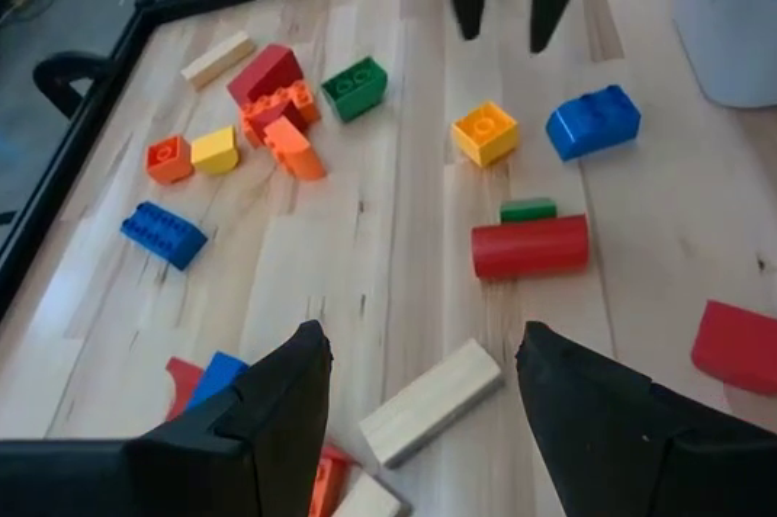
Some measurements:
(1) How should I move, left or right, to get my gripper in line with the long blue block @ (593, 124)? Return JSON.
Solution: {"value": "right"}
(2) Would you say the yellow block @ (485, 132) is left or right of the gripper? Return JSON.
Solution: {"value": "right"}
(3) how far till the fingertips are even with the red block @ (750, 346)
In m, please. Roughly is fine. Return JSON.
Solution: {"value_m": 0.08}
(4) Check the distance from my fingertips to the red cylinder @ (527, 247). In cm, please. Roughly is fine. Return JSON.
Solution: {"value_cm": 16}
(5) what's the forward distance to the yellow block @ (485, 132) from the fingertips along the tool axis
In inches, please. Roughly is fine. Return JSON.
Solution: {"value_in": 9}
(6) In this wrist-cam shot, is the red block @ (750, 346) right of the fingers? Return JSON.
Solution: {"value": true}
